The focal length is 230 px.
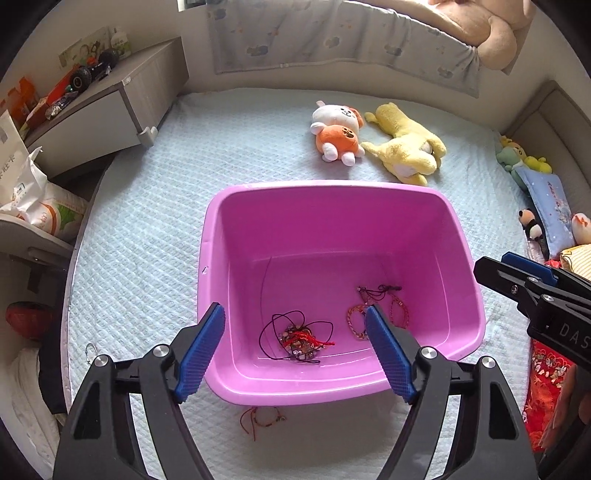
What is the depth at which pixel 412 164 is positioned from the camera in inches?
18.92

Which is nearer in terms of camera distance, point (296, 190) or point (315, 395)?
point (315, 395)

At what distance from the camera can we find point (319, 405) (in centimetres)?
32.8

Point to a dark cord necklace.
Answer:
[381,290]

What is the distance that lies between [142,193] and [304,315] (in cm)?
49.4

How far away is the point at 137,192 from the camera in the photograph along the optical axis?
47.5 cm

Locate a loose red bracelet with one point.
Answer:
[259, 420]

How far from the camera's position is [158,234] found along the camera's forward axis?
17.17 inches

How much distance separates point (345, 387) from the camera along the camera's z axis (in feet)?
0.620

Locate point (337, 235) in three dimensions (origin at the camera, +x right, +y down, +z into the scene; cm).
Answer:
(7.4, -2.1, 39.4)

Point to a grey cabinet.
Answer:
(111, 111)

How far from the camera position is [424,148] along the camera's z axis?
0.516 metres

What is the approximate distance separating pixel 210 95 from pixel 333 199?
712mm

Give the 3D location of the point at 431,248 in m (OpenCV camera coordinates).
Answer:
(0.234, 0.002, 0.340)

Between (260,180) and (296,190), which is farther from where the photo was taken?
(260,180)

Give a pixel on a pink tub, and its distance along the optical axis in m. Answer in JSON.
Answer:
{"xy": [333, 185], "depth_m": 0.286}

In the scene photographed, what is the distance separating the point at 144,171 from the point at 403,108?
3.189ft

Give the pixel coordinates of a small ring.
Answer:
(91, 350)

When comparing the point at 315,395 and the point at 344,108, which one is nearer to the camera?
the point at 315,395

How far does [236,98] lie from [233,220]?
24.60 inches

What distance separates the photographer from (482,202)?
56.3cm

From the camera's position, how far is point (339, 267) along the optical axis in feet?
1.434
